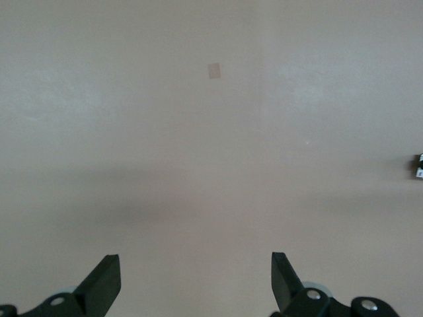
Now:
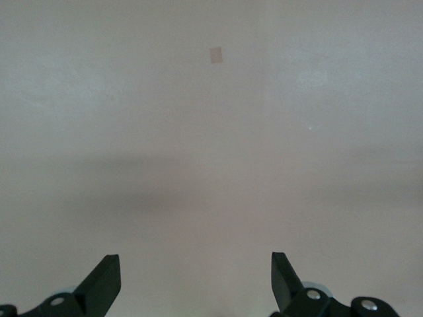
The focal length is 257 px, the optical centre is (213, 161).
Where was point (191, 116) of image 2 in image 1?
[189, 131]
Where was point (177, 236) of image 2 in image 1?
[174, 253]
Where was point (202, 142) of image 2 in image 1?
[200, 157]
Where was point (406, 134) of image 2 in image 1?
[400, 149]
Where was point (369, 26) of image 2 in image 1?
[362, 45]
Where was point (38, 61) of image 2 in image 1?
[33, 75]
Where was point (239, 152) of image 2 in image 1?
[237, 167]
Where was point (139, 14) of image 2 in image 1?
[138, 30]
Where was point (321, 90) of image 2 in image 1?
[317, 105]
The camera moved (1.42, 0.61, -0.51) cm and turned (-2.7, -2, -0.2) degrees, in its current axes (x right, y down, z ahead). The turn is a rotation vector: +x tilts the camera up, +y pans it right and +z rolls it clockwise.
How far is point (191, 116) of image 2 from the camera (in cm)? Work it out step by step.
Match in image 1: (189, 131)
Lens distortion: small
Corrected for the turn = (189, 131) rotated by (2.7, 2, 0.2) degrees = (198, 119)
Parallax in x = 198 - 191 = 7 px, too small to triangulate
Estimated depth ≈ 54.1 cm
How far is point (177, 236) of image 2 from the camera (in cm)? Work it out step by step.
Match in image 1: (174, 253)
Lens distortion: small
Corrected for the turn = (174, 253) rotated by (2.7, 2, 0.2) degrees = (183, 239)
Parallax in x = 183 - 177 = 6 px, too small to triangulate
Estimated depth ≈ 59.7 cm
